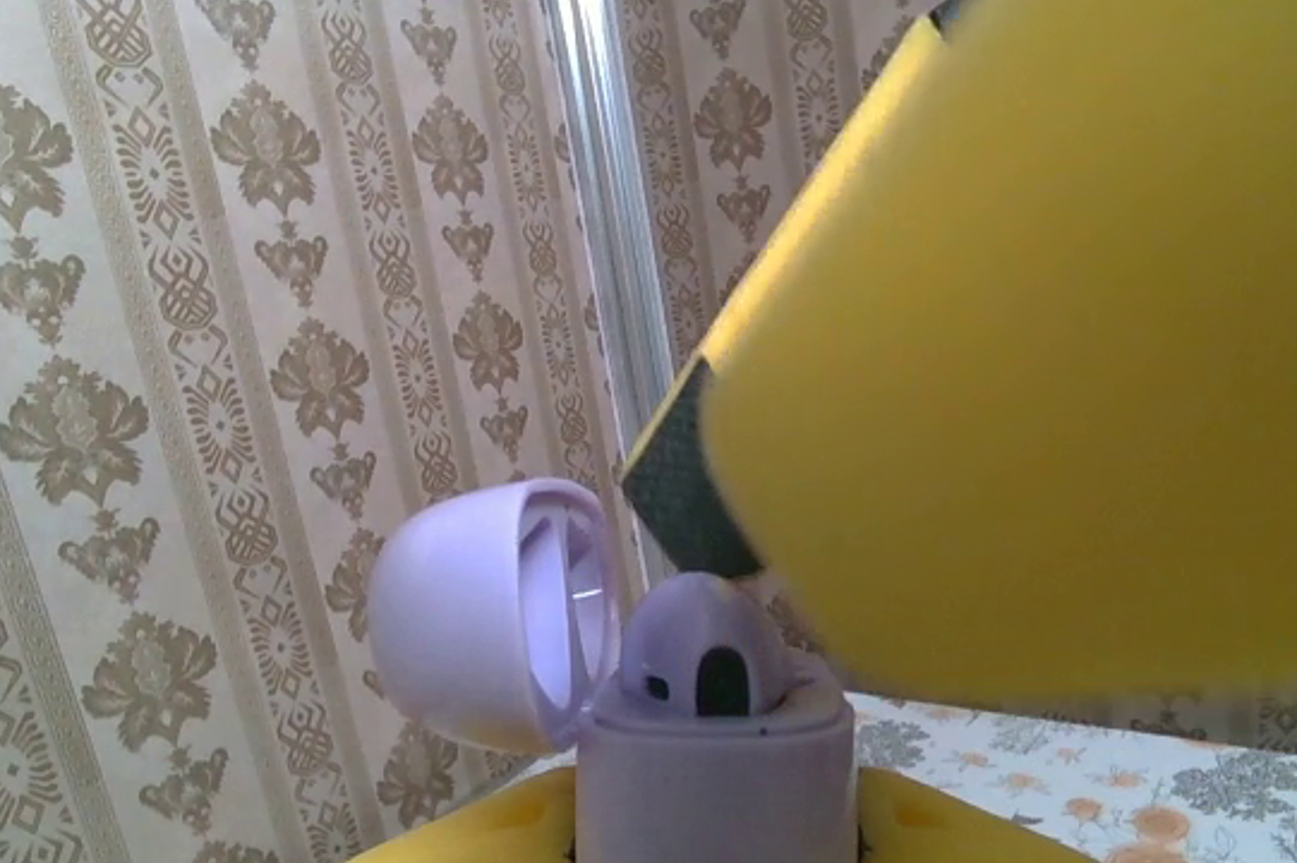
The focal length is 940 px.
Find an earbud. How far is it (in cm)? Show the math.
Location: (703, 653)
Edges: (624, 644), (782, 644)
Apparent span = 782 - 624 = 158 px
Actual span ~ 1.1 cm
Depth = focal length * actual span / apparent span = 940 * 1.1 / 158 = 6.5 cm
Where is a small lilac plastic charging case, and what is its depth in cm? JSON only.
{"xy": [715, 825], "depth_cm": 5.8}
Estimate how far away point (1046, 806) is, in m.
0.524
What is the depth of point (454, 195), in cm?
65.5
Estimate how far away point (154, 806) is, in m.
0.489
